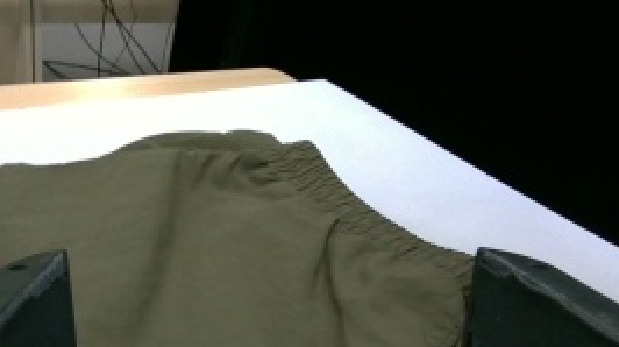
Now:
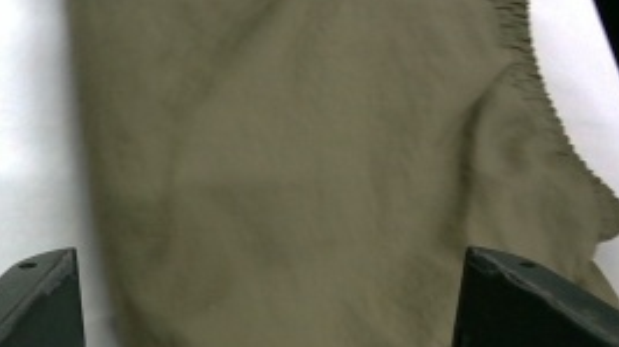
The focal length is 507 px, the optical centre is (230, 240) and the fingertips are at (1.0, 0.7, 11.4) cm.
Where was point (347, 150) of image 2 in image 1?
[243, 338]
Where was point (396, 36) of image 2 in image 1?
[245, 252]
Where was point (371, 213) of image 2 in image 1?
out of view
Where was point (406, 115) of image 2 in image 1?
[274, 294]
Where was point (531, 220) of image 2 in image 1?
[396, 309]
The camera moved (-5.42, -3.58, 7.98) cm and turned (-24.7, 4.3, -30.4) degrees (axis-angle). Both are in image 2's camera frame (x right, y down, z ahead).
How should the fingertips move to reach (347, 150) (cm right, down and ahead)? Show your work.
In image 1: (243, 338)
Lens distortion: small
Corrected for the turn = (243, 338) rotated by (24.7, -4.3, 30.4) degrees = (212, 109)
Parallax in x = 212 - 347 = -135 px
Pixels from centre = 212 - 230 = -18 px
Depth = (focal length × move right - pixels from centre × move ahead) / parallax = (507 × (-5.42) - (-18) × 7.98) / (-135) = (-2747.94 - (-143.64)) / (-135) = -2604.3 / (-135) = 19.3 cm
Right of the camera = (x - centre x) × depth / focal length = (347 - 230) × 19.3 / 507 = 4.5 cm
Down from the camera = (y - centre y) × depth / focal length = (150 - 240) × 19.3 / 507 = -3.4 cm
Offset = (right, down, depth) - fingertips = (4.5, -3.4, 19.3) - (1.0, 0.7, 11.4) = (3.5, -4.1, 7.9) cm
Between the fingers? no
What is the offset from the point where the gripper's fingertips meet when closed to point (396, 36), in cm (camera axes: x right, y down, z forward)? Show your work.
In image 1: (245, 252)
Lens distortion: small
Corrected for the turn = (245, 252) rotated by (24.7, -4.3, 30.4) degrees = (260, 29)
Parallax in x = 260 - 396 = -136 px
Pixels from centre = 260 - 230 = 30 px
Depth = (focal length × move right - pixels from centre × move ahead) / parallax = (507 × (-5.42) - 30 × 7.98) / (-136) = (-2747.94 - 239.4) / (-136) = -2987.34 / (-136) = 22.0 cm
Right of the camera = (x - centre x) × depth / focal length = (396 - 230) × 22.0 / 507 = 7.2 cm
Down from the camera = (y - centre y) × depth / focal length = (36 - 240) × 22.0 / 507 = -8.9 cm
Offset = (right, down, depth) - fingertips = (7.2, -8.9, 22.0) - (1.0, 0.7, 11.4) = (6.2, -9.6, 10.6) cm
Between the fingers? no
